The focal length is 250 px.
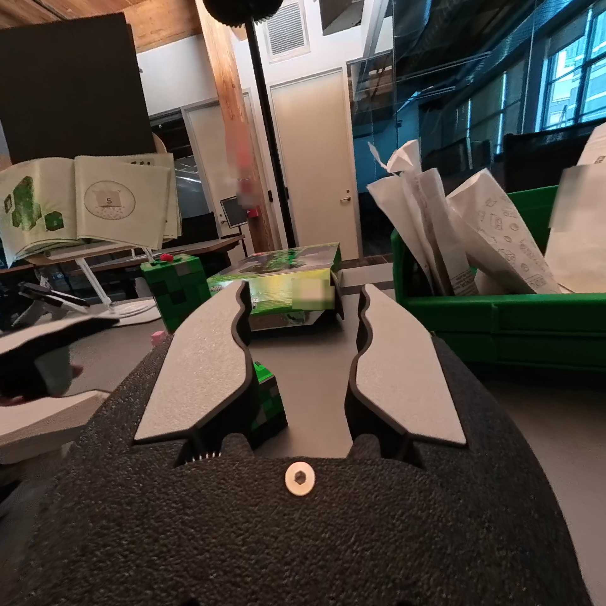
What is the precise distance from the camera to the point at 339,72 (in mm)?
3101

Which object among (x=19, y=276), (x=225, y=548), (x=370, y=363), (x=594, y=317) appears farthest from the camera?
(x=19, y=276)

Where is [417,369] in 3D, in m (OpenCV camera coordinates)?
(0.035, 0.020, 0.078)

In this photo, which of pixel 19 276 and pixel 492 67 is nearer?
pixel 19 276

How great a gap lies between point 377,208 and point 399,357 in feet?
12.968

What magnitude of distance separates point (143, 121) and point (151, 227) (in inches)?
8.94

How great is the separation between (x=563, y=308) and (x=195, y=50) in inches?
180.94

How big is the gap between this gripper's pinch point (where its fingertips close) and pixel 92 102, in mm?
697

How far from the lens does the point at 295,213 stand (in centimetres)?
383.3

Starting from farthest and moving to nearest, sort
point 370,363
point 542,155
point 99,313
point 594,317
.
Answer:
point 542,155 → point 99,313 → point 594,317 → point 370,363

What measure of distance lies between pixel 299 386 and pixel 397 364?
18.8 centimetres

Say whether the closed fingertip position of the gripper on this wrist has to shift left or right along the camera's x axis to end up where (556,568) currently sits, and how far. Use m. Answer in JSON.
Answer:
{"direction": "right", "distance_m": 0.042}

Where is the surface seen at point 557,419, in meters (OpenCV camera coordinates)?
(0.173, 0.079, 0.173)

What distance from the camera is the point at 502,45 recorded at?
388.4 centimetres

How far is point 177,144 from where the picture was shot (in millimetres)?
3693

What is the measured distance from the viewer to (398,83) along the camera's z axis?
389.7 cm

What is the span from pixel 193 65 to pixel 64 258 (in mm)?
4055

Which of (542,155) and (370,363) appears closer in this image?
(370,363)

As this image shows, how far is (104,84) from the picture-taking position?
1.707ft

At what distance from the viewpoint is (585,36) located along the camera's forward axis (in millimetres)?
3469

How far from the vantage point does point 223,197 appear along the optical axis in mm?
3888

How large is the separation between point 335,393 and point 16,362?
0.799 ft

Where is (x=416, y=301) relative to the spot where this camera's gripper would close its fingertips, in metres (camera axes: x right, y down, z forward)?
(0.090, 0.008, 0.060)

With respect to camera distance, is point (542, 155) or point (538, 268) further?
point (542, 155)

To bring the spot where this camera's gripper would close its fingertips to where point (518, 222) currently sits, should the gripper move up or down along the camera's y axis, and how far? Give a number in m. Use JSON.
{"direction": "up", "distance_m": 0.062}

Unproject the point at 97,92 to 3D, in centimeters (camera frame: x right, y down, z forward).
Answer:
(-42.0, -43.0, 52.0)

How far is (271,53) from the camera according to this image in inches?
121.28
